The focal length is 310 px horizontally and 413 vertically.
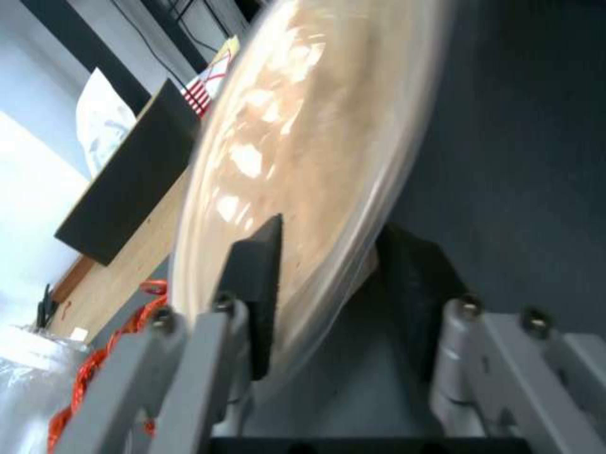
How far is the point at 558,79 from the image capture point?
0.474ft

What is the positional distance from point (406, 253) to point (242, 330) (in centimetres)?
6.2

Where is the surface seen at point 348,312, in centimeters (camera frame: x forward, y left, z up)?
(16.6, -2.4, -3.5)

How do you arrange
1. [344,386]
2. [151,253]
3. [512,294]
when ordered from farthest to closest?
[151,253], [344,386], [512,294]

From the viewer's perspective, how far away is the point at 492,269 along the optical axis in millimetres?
127

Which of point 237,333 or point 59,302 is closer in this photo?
point 237,333

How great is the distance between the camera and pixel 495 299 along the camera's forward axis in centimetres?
12.1

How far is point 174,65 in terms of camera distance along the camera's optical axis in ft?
3.283

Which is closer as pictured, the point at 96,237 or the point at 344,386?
the point at 344,386

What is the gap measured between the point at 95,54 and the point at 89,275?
1.090 ft

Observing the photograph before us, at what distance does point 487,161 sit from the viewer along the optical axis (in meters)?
0.149

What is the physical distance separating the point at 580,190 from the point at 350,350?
110 mm

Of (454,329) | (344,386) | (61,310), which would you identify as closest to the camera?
(454,329)

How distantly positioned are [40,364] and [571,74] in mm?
446

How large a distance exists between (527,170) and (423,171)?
0.162ft

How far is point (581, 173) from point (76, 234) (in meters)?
0.581

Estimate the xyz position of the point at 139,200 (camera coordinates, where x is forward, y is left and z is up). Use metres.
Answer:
(0.476, 0.256, 0.030)

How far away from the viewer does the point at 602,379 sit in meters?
0.068

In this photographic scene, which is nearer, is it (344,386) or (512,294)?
(512,294)

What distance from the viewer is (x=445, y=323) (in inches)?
3.61

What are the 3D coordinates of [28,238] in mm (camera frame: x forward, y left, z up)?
(541, 489, -16)

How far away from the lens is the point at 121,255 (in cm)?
48.9

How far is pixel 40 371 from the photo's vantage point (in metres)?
0.300
